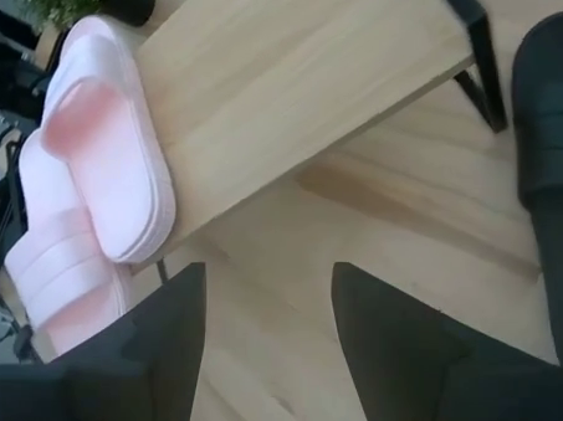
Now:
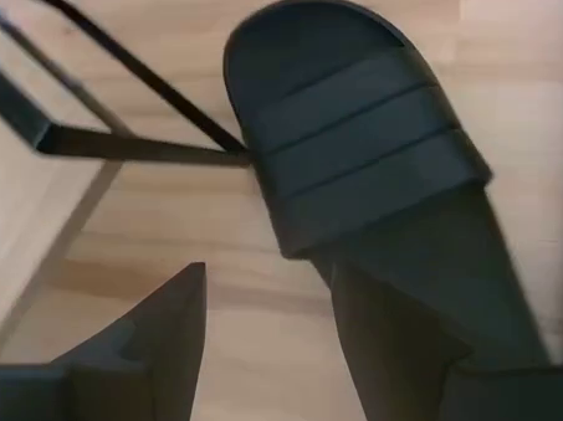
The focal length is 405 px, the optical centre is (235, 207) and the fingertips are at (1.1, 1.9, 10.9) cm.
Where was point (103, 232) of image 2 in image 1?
[356, 153]
